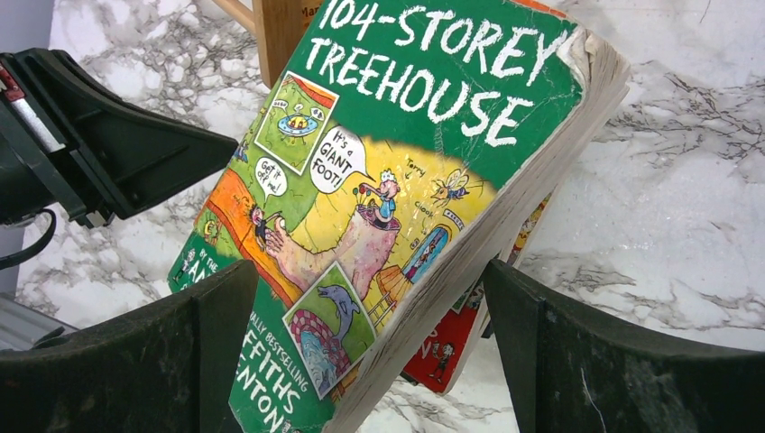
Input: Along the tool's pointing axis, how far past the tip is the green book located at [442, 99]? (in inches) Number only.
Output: 1.4
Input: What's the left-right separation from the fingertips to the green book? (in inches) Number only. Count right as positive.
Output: +1.1
